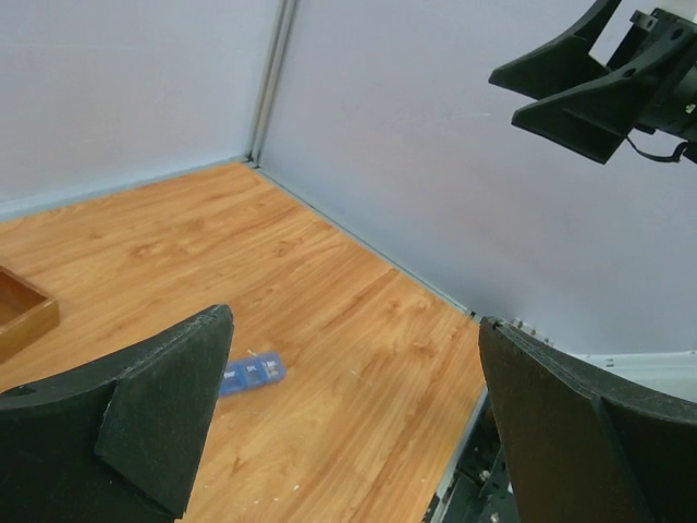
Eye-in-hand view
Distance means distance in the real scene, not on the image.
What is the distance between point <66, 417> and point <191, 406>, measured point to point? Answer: 51 mm
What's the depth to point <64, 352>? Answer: 499 mm
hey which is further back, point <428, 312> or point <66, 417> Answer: Point <428, 312>
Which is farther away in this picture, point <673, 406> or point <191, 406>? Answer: Point <191, 406>
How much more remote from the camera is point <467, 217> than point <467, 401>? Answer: 195 mm
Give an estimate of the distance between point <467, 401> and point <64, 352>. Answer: 556 mm
